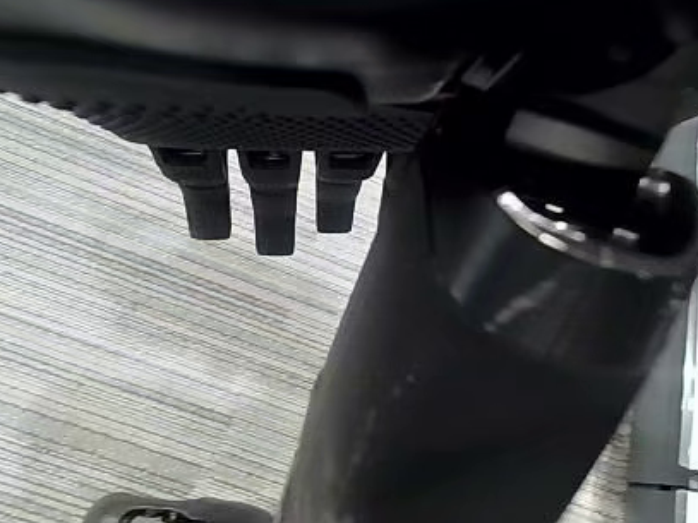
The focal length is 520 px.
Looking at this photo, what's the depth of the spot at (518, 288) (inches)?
It's about 2.7in away.
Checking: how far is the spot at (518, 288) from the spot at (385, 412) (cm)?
The distance is about 3.2cm.
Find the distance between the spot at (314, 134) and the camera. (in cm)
It's 8.3cm away.
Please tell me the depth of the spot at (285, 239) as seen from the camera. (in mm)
It's 217mm away.
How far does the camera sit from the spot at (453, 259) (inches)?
The depth is 2.8in.
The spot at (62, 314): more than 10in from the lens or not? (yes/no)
Yes.
